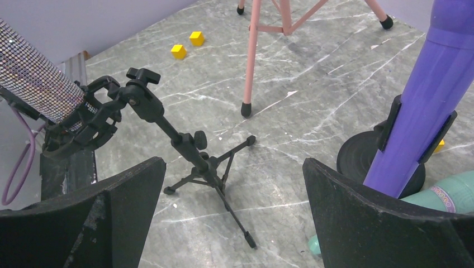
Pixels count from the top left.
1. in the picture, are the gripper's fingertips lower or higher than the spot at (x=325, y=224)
Higher.
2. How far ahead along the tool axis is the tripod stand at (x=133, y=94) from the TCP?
About 7.1 cm.
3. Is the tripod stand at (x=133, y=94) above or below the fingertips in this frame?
Above.
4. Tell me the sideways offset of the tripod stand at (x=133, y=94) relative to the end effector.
Left 8.4 cm.
